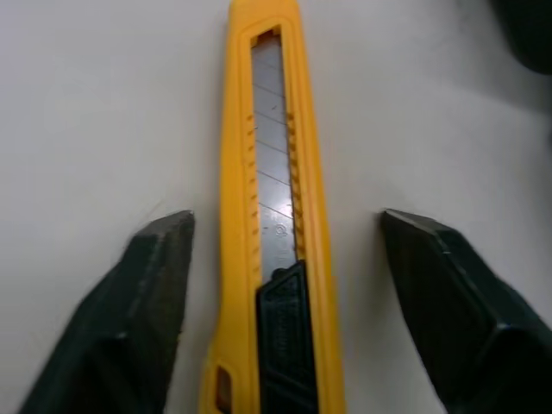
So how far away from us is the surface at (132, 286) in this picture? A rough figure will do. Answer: 0.06 meters.
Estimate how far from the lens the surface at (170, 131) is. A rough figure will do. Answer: 0.10 meters.
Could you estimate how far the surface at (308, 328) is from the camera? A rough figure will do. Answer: 0.08 meters.
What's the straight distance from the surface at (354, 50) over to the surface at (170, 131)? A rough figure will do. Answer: 0.06 meters.
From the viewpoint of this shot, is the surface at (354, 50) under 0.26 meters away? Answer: Yes.
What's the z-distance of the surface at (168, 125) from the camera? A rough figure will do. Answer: 0.11 meters.
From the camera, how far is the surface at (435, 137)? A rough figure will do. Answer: 0.10 meters.
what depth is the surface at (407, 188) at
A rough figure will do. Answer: 0.10 meters.
